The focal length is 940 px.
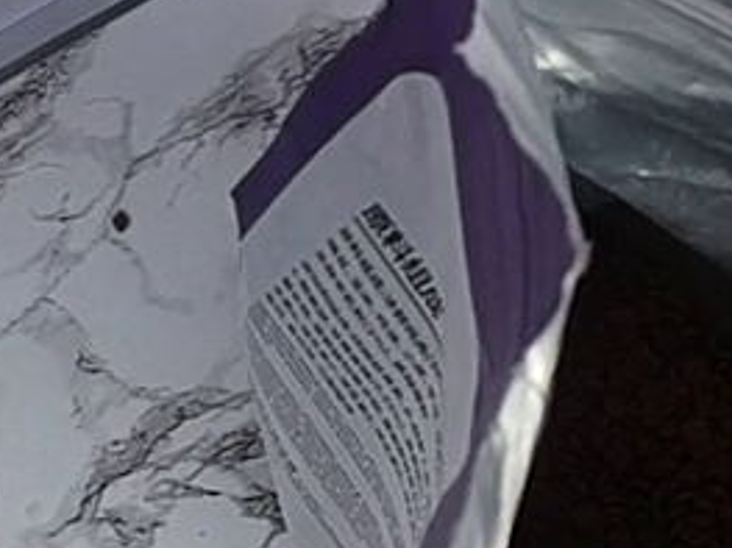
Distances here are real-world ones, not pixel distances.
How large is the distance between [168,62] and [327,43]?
7.7 cm

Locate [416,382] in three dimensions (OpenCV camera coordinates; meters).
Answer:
(0.004, 0.009, 0.078)

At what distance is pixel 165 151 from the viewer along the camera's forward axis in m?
0.42

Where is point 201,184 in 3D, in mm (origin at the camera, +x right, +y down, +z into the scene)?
(-74, -39, 417)

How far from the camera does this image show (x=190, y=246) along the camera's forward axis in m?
0.41

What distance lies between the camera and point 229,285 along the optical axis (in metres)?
0.41

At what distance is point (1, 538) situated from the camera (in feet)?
1.32

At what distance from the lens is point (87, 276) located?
0.42m

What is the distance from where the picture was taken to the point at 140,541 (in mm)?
393

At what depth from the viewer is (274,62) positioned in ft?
1.38

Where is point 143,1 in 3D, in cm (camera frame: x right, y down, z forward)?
(-11.1, -13.3, 44.2)

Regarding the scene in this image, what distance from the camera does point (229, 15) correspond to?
0.43m

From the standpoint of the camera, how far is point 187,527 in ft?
1.28
